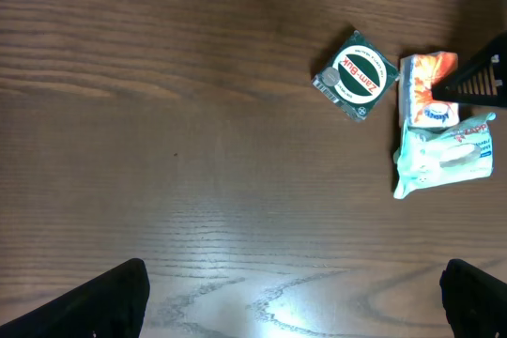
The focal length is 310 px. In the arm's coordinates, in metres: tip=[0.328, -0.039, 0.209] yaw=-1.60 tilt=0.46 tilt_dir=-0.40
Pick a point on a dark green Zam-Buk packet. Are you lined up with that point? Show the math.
Dark green Zam-Buk packet: at (358, 76)
Going straight down, the gripper lands at: (253, 196)
Offset right in the image ≈ 0.100 m
Offset up in the image ≈ 0.120 m
Image right, in the arm's axes = (cos(yaw), sin(yaw)) = (cos(-1.60), sin(-1.60)) = (-0.029, -1.000)
Image up, in the arm's axes = (-sin(yaw), cos(yaw)) = (1.000, -0.029)
Move = offset right × image right + offset up × image up = 0.100 × (-0.029, -1.000) + 0.120 × (1.000, -0.029) = (0.117, -0.103) m
New position = tip + move = (0.328, -0.039) + (0.117, -0.103) = (0.445, -0.142) m
Length of the move = √(0.117² + (-0.103)²) = 0.156 m
Lined up (within 0.02 m)? 0.156 ≥ 0.02, so no
